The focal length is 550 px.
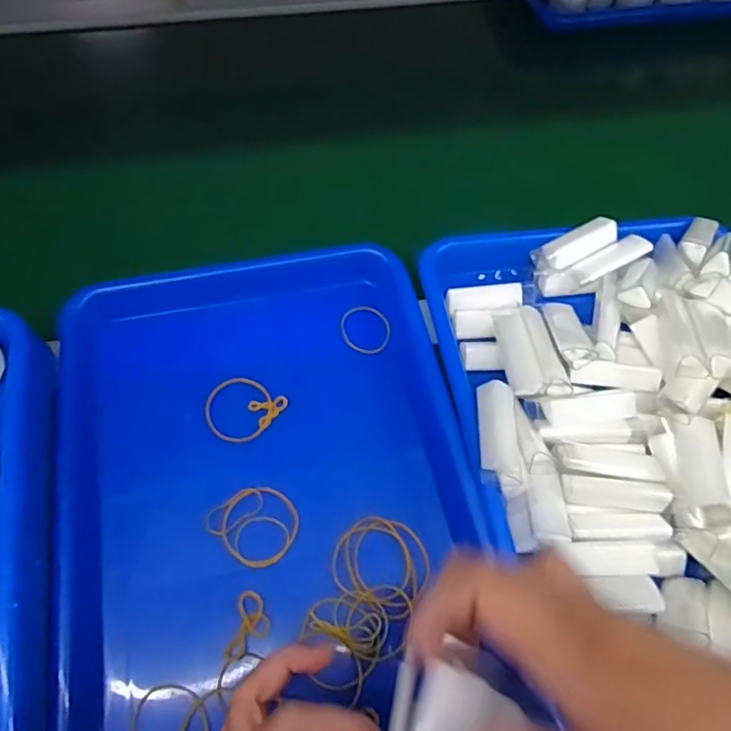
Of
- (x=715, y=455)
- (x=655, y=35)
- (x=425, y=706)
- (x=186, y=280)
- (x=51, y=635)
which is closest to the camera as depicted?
(x=425, y=706)

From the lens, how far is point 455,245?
42.2 cm

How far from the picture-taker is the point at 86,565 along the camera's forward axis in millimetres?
312

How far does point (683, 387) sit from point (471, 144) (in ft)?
1.67

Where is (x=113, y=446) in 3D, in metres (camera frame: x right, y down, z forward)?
(-0.166, 0.052, 0.352)

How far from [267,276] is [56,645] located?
0.895 ft

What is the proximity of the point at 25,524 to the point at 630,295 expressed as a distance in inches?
15.65

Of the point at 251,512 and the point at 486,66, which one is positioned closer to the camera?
the point at 251,512

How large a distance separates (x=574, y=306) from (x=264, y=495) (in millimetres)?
259

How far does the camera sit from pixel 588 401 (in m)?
0.37

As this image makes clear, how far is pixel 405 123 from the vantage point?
732mm

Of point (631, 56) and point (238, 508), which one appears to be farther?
point (631, 56)

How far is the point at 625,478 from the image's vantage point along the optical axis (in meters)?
0.36

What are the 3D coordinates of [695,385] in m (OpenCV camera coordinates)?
(0.199, 0.011, 0.358)

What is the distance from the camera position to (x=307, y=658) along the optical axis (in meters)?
0.24

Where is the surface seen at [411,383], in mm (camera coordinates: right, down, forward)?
(30, 11, 389)

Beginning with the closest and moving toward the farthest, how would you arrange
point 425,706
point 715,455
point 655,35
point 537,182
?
1. point 425,706
2. point 715,455
3. point 655,35
4. point 537,182

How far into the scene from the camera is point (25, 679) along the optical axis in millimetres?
273

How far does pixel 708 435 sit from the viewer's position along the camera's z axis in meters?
0.35

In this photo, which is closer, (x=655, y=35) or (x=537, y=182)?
(x=655, y=35)

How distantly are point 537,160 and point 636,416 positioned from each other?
50.8cm

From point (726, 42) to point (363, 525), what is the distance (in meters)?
0.70

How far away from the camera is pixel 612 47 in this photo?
0.69 m
